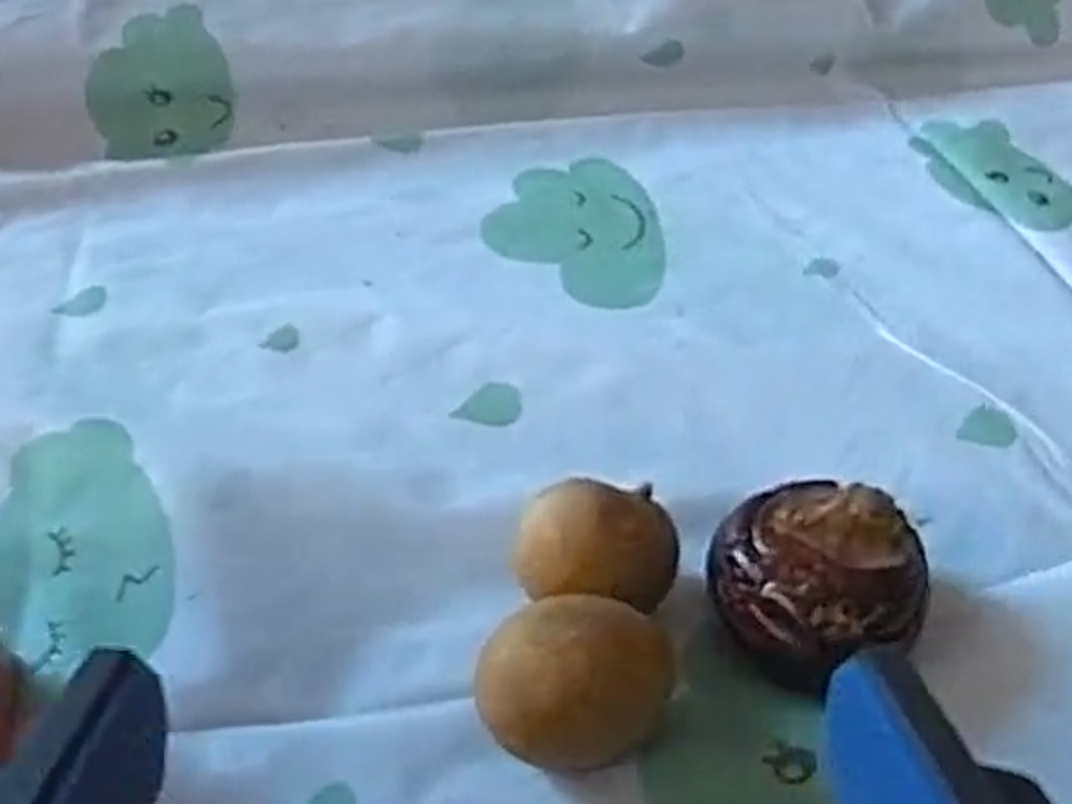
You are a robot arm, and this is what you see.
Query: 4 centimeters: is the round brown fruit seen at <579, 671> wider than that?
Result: No.
